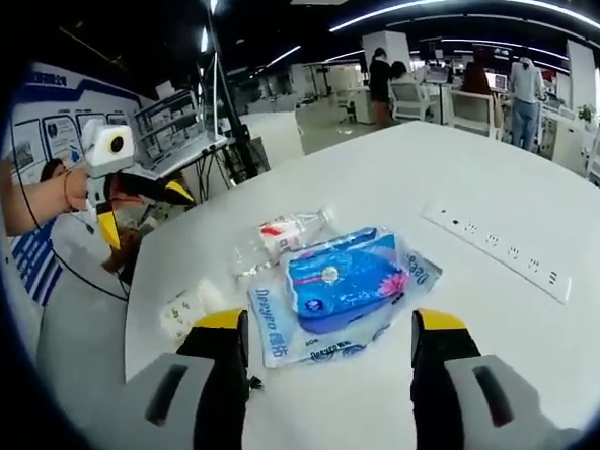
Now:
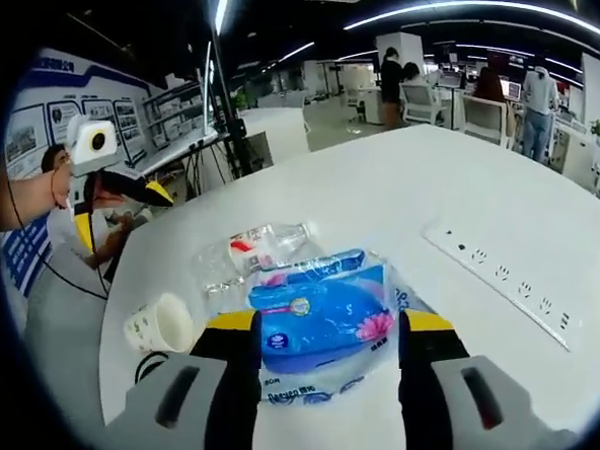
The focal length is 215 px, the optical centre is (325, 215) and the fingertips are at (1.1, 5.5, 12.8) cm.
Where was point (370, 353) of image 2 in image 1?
[391, 307]
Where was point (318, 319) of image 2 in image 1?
[346, 284]
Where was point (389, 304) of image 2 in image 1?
[402, 265]
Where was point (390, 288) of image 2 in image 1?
[401, 252]
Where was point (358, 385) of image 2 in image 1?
[386, 333]
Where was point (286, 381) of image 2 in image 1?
[324, 339]
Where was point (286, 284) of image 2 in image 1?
[317, 256]
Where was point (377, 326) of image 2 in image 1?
[394, 283]
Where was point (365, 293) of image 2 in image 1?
[381, 259]
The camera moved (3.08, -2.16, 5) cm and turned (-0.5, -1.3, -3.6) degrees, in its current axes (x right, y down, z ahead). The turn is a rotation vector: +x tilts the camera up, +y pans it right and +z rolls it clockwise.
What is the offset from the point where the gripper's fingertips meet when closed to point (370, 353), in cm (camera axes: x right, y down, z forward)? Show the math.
Match in image 1: (391, 307)
Lens distortion: too large to triangulate
Estimated depth: about 16.1 cm
Right of the camera: about 4.1 cm
Down from the camera: about 12.4 cm
Offset = (right, down, depth) - fingertips = (4.1, 12.4, 16.1) - (1.1, 5.5, 12.8) = (3.0, 6.9, 3.3) cm
Between the fingers? no
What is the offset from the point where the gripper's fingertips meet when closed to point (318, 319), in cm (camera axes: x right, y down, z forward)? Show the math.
Match in image 1: (346, 284)
Lens distortion: too large to triangulate
Estimated depth: about 18.6 cm
Right of the camera: about -0.6 cm
Down from the camera: about 9.9 cm
Offset = (right, down, depth) - fingertips = (-0.6, 9.9, 18.6) - (1.1, 5.5, 12.8) = (-1.7, 4.4, 5.8) cm
Between the fingers? no
